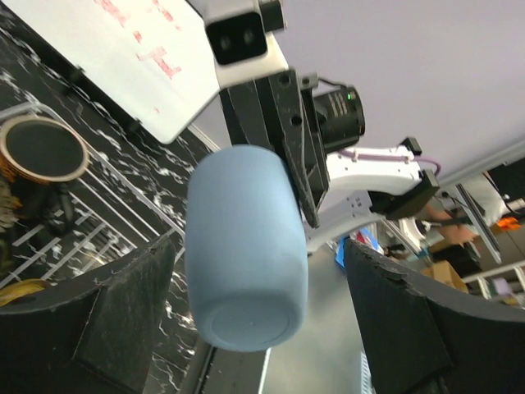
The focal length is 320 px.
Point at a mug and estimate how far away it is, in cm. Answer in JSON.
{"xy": [44, 155], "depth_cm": 41.6}
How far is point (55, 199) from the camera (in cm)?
43.9
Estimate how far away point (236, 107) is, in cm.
23.5
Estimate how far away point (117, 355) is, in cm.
9.0
